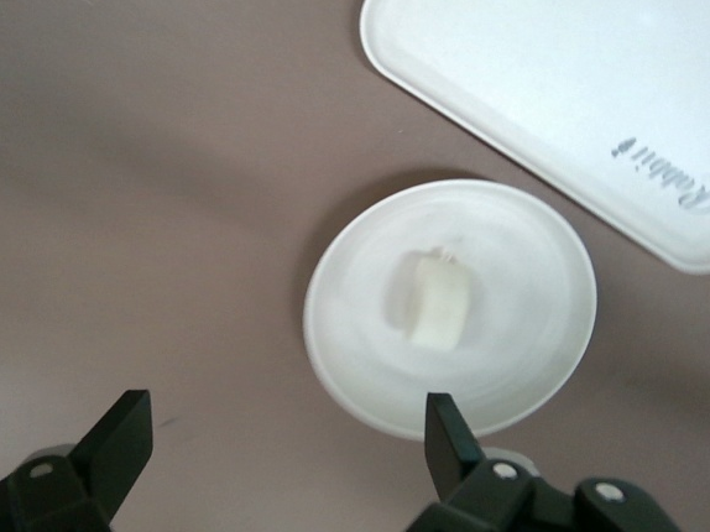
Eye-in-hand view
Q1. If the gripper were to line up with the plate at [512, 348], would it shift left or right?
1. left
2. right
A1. 2

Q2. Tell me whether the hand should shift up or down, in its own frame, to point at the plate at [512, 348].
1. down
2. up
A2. 1

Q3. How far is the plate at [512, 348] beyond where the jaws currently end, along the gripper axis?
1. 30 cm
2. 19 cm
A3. 2

